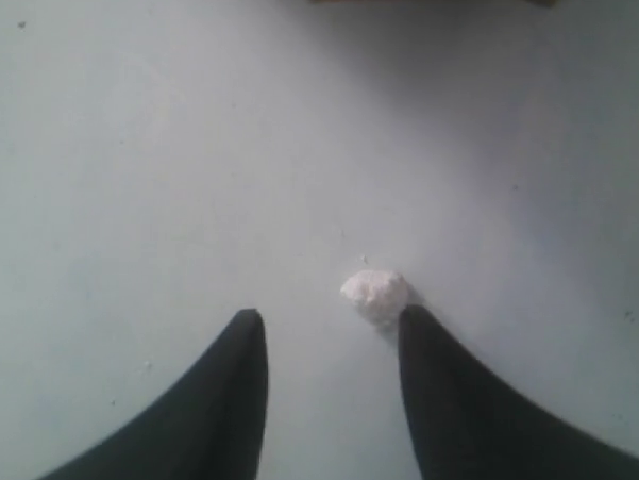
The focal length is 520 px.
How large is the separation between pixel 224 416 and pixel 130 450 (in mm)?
19

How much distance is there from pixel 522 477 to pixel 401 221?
0.341ft

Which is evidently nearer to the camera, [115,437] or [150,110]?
[115,437]

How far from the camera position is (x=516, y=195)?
0.161 meters

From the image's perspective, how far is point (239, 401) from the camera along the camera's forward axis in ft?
0.317

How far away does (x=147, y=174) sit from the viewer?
0.551ft

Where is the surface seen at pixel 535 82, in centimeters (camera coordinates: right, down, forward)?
(6.8, -4.9, 16.3)

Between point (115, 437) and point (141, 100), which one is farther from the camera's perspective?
point (141, 100)

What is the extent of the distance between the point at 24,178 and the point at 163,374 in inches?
3.03

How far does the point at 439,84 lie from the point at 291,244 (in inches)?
2.71

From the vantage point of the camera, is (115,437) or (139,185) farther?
(139,185)

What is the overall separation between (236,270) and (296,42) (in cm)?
7.6

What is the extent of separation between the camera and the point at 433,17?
0.166m

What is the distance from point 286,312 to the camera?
0.163 m

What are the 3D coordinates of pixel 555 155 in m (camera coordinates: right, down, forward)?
(0.073, -0.026, 0.162)

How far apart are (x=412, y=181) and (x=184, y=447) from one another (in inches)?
4.50

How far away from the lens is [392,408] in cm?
10.4

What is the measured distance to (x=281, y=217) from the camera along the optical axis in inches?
6.49

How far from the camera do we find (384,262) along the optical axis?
16.2cm

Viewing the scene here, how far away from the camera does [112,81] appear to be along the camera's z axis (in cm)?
17.1

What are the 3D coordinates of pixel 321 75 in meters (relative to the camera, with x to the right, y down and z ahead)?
(0.001, -0.053, 0.167)
